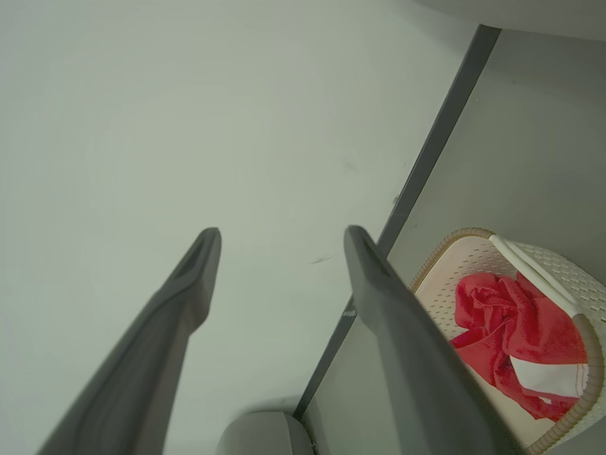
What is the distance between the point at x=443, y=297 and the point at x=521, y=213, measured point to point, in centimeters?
I get 17.1 centimeters.
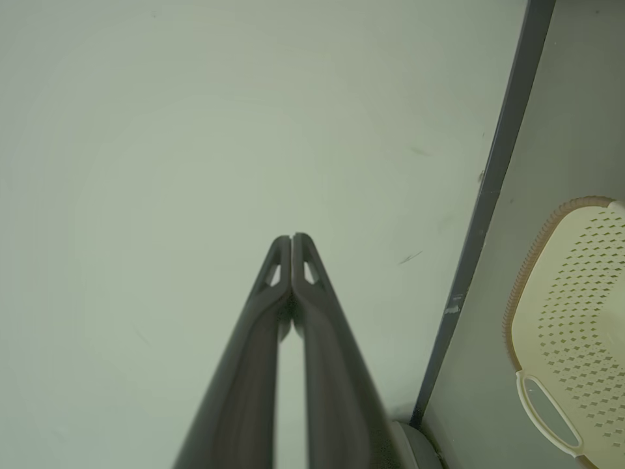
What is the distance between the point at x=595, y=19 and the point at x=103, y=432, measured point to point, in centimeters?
I get 143.0 centimeters.
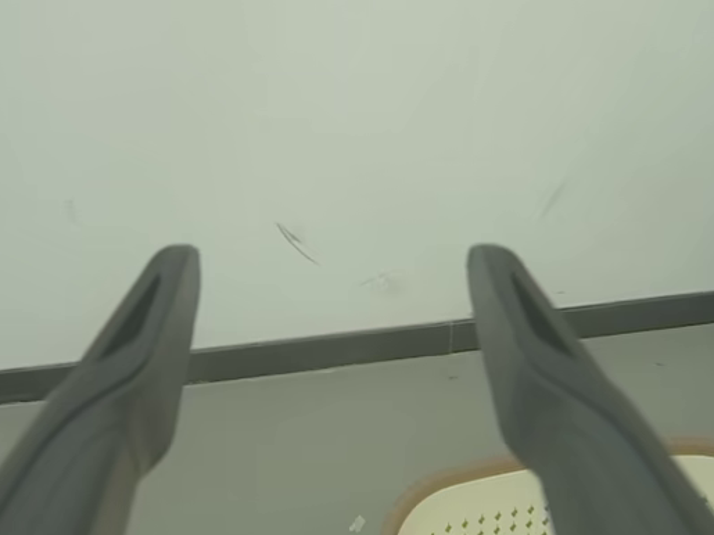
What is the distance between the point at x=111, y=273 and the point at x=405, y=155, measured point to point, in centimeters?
I get 31.1 centimeters.
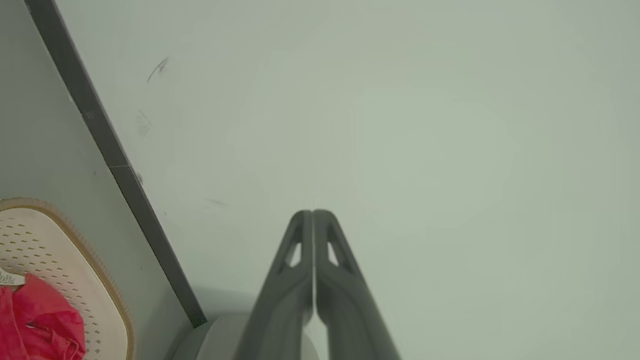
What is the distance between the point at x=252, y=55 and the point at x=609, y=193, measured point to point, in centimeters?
I get 61.1 centimeters.
